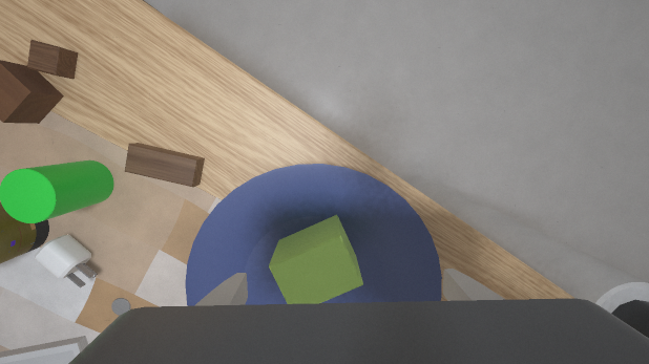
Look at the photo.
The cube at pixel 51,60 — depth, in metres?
0.281
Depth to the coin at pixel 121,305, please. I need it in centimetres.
33.7
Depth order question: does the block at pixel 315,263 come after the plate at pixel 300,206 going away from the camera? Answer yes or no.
no
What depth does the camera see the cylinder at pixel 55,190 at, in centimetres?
25.0
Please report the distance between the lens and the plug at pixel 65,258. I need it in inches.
11.9
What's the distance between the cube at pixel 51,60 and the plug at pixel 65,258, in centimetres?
17.0
